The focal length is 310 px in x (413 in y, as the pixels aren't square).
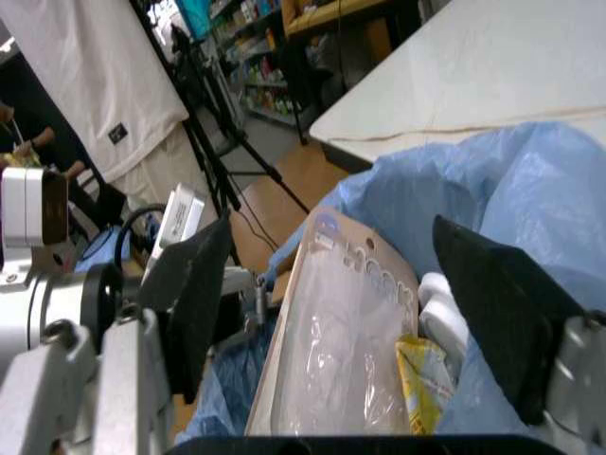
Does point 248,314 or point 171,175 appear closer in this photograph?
point 248,314

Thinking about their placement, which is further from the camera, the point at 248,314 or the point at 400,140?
the point at 400,140

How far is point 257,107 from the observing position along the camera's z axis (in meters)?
3.67

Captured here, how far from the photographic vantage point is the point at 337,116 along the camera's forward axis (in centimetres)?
52.6

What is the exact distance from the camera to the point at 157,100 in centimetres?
87.5

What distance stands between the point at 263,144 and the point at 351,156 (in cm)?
281.3

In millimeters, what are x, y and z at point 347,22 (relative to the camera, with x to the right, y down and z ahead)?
(212, -699, 1373)

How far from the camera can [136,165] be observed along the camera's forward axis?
90.2 centimetres

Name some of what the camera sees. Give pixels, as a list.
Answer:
- yellow wrapper [423,374]
- clear plastic tray [336,365]

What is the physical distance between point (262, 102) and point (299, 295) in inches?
136.87

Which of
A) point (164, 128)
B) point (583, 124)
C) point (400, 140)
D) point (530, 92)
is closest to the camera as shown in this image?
point (583, 124)

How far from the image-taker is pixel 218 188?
1240mm

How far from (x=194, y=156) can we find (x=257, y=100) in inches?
110.08

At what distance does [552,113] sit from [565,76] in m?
0.04

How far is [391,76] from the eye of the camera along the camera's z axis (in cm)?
51.1

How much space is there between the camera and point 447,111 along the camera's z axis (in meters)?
0.36

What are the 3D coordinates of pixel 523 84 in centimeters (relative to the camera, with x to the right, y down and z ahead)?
(23.4, -11.4, 31.8)

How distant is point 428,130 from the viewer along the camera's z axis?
0.36 m
